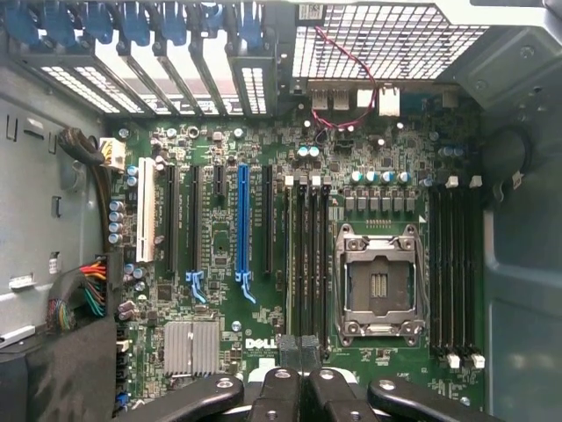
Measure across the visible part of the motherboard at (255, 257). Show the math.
True size ≈ 30.8 cm
Edges: (124, 260), (482, 253)
Size in the image = √((482 - 124)² + (260 - 253)²) = 358 px
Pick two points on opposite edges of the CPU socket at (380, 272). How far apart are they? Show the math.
True size ≈ 8.4 cm
Edges: (380, 236), (380, 336)
Size in the image = 336 - 236 = 100 px
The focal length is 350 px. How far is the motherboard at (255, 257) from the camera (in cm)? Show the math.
Distance = focal length × true size / size in the image = 350 × 30.8 / 358 = 30.1 cm
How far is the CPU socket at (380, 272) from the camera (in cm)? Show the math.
Distance = focal length × true size / size in the image = 350 × 8.4 / 100 = 29.4 cm
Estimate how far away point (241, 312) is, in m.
0.296
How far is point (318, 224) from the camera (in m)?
0.298
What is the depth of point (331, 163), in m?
0.302
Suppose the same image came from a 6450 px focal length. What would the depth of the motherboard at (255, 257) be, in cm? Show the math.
Distance = focal length × true size / size in the image = 6450 × 30.8 / 358 = 554.9 cm
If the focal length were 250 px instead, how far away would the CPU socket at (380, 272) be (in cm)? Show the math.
Distance = focal length × true size / size in the image = 250 × 8.4 / 100 = 21.0 cm
